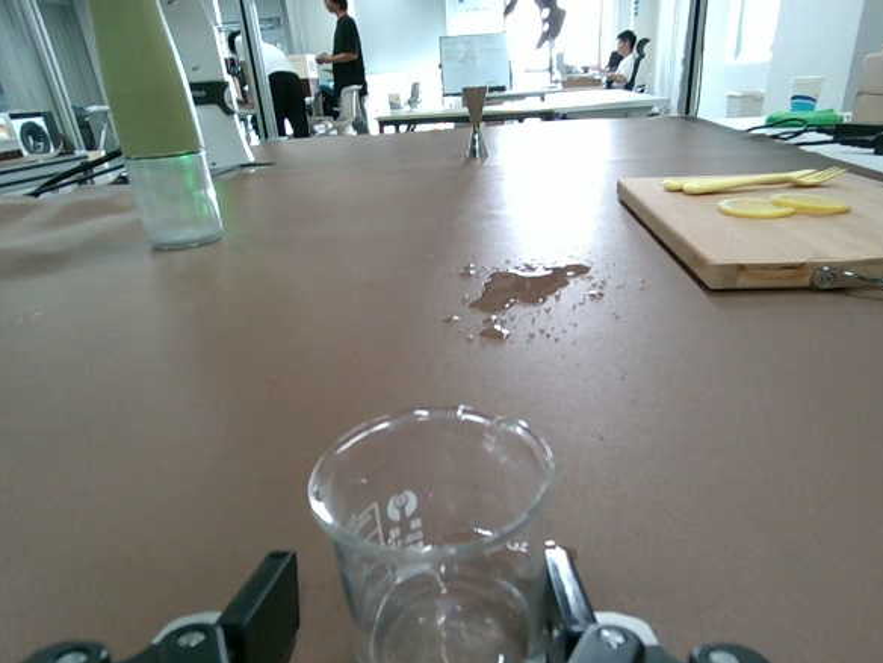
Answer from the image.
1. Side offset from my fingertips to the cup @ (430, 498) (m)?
Right by 0.002 m
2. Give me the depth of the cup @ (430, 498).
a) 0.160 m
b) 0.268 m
a)
